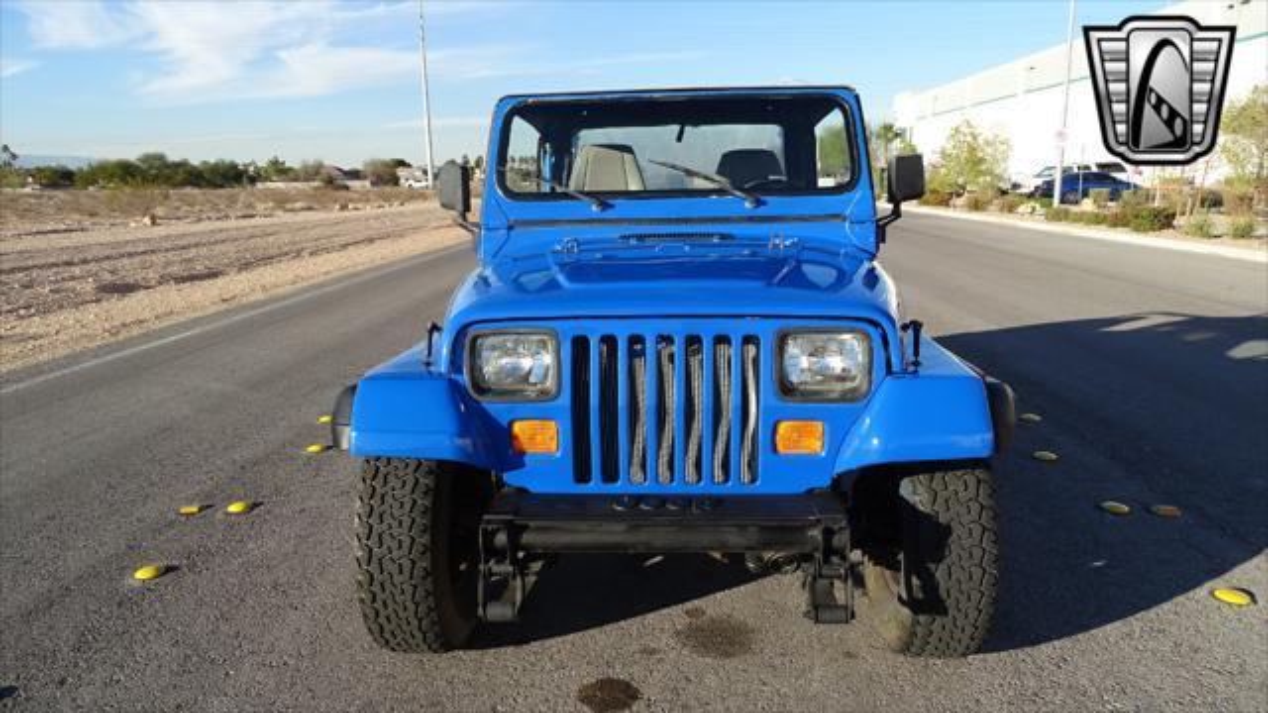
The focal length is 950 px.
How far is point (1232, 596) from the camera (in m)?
3.473
